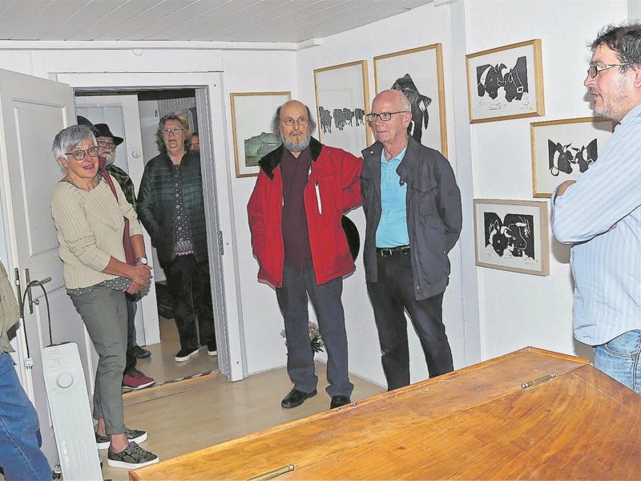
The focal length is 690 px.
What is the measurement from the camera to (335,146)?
15.1ft

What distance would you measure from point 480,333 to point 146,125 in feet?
14.5

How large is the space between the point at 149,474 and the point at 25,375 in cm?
238

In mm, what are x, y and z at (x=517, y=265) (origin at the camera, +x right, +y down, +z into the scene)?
(961, 123, 3380)

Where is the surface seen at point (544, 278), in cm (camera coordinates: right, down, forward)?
(105, 18, 326)

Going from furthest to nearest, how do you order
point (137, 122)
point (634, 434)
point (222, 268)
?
point (137, 122), point (222, 268), point (634, 434)

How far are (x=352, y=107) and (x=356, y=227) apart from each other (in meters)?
0.76

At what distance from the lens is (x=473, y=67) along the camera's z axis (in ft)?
11.4

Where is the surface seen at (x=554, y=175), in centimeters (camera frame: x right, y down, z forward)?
(106, -29, 312)

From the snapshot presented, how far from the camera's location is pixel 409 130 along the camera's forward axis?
155 inches

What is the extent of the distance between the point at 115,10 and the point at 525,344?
8.56ft

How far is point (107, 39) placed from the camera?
4153 mm

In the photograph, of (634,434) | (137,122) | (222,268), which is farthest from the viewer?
(137,122)

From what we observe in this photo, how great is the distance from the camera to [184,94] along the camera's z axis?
6.44 metres

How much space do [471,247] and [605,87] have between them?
1.63 meters

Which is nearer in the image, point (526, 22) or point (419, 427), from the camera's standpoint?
point (419, 427)

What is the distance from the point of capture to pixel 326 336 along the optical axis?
407 cm

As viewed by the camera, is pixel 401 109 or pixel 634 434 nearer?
pixel 634 434

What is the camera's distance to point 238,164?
15.4 feet

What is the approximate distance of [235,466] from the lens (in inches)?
55.9

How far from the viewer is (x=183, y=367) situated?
16.8ft

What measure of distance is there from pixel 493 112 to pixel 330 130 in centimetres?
145

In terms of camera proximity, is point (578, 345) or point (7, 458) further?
point (578, 345)
